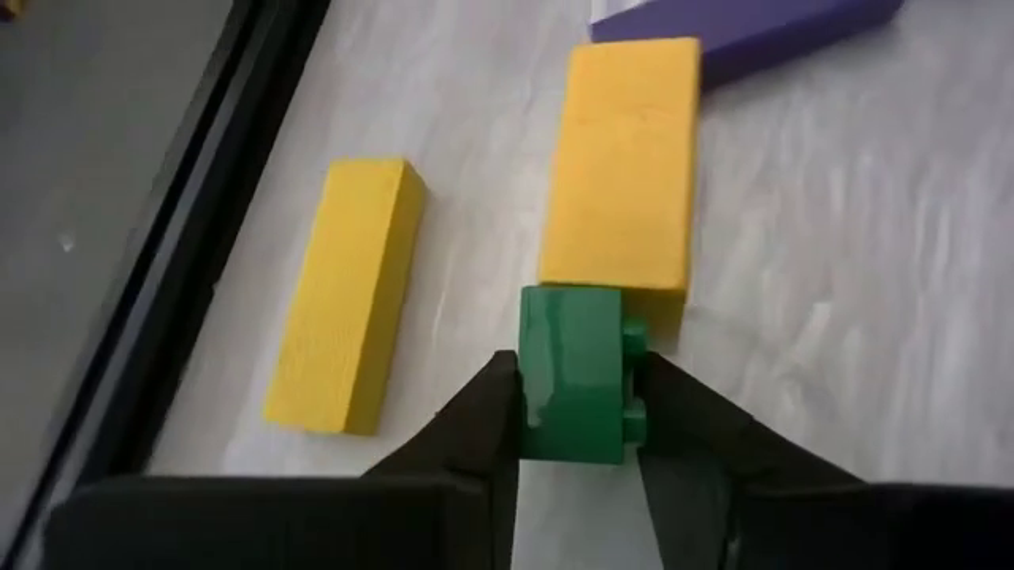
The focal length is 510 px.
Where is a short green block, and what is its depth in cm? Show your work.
Position in the image: (574, 369)
Endpoints: (580, 461), (584, 285)
Apparent size = √((584 - 580)² + (461 - 285)²) = 176 px
Real size ≈ 3.2 cm
Depth = focal length × real size / apparent size = 510 × 3.2 / 176 = 9.3 cm
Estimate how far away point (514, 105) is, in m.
0.157
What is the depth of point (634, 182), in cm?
10.5
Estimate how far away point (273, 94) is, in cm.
18.2
